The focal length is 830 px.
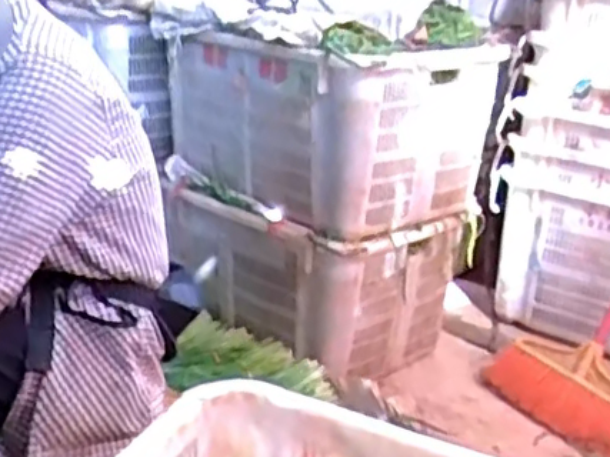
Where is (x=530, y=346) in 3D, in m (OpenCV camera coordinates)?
(0.470, 0.246, 1.755)

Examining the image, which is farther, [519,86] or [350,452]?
[519,86]

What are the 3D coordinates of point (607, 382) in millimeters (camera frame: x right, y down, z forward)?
(567, 288, 1583)

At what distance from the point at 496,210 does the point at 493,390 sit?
40.4 centimetres

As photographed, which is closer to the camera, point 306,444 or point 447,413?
point 306,444

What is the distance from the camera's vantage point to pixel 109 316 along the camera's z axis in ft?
3.492

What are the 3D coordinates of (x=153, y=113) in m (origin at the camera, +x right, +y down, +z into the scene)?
(-0.338, -0.256, 1.850)

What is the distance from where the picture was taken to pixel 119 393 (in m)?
1.041

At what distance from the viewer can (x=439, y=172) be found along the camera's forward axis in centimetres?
161.5

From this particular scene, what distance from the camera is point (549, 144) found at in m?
1.782

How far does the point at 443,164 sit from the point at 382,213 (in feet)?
0.603

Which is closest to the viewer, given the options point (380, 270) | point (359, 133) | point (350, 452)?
point (350, 452)

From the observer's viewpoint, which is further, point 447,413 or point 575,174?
point 575,174

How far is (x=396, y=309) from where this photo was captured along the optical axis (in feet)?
5.475

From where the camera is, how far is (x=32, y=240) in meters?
0.947

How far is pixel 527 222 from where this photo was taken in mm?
1835

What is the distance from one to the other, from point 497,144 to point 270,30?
61.1cm

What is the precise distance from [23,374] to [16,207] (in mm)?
209

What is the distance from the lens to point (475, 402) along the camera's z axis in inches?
67.44

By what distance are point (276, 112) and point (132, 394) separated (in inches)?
26.28

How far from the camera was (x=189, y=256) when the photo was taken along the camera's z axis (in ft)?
5.985

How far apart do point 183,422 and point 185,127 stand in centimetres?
94.4

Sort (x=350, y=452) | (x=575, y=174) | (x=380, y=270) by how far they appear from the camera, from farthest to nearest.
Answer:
(x=575, y=174) → (x=380, y=270) → (x=350, y=452)
